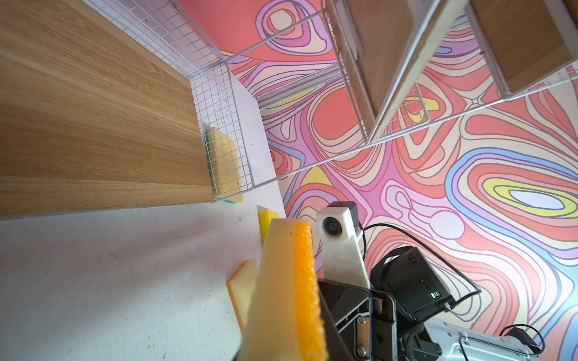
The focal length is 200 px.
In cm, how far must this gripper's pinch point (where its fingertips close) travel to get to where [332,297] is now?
11.1

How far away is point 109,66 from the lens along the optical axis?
0.20 m

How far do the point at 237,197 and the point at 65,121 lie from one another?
0.779 feet

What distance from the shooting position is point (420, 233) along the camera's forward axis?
640 millimetres

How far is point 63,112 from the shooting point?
153 millimetres

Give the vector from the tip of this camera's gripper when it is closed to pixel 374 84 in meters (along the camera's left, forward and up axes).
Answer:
(-0.068, 0.068, 0.121)

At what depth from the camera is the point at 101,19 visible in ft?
0.68

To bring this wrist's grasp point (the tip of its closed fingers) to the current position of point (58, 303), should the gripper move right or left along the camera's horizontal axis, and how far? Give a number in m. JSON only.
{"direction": "left", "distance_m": 0.153}

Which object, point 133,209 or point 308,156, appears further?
point 308,156

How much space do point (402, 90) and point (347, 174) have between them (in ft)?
1.99

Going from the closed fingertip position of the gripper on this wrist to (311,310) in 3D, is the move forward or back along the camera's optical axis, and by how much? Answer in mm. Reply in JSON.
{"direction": "back", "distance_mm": 33}

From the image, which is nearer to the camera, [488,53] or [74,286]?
[74,286]

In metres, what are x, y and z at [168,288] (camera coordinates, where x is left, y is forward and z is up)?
(0.128, 0.210, -0.108)

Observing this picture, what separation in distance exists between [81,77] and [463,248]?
87.2 cm

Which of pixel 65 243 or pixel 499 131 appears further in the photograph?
pixel 499 131

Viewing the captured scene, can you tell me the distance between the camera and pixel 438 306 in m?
0.24

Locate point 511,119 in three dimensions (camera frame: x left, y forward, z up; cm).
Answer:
(-66.4, 60.5, 16.3)

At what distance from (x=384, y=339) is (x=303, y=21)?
0.37 meters

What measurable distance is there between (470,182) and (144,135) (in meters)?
0.82

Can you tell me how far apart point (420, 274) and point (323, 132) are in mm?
571

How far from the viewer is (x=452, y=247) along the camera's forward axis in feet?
2.02

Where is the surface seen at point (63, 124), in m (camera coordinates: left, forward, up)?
(0.171, 0.152, 0.037)

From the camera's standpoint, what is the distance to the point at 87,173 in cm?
15.7

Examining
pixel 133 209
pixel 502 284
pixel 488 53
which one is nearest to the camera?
pixel 133 209

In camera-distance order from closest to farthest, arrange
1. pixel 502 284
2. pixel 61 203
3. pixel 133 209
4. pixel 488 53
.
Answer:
pixel 61 203, pixel 133 209, pixel 488 53, pixel 502 284

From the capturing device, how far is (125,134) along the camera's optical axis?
19.7 cm

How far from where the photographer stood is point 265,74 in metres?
0.67
